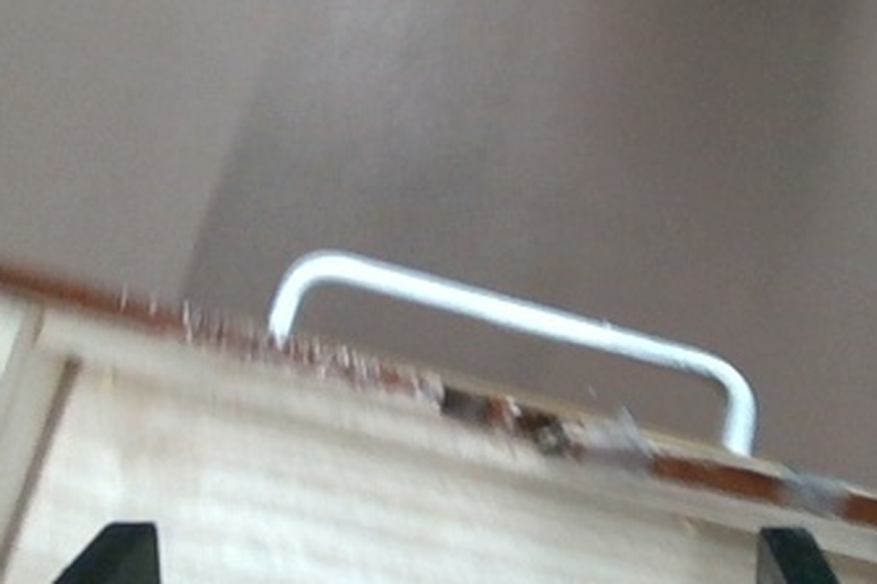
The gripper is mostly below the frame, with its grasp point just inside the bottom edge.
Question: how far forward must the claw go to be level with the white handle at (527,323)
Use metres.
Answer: 0.328 meters.

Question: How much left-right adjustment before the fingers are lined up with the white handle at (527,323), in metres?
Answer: 0.013 meters right.

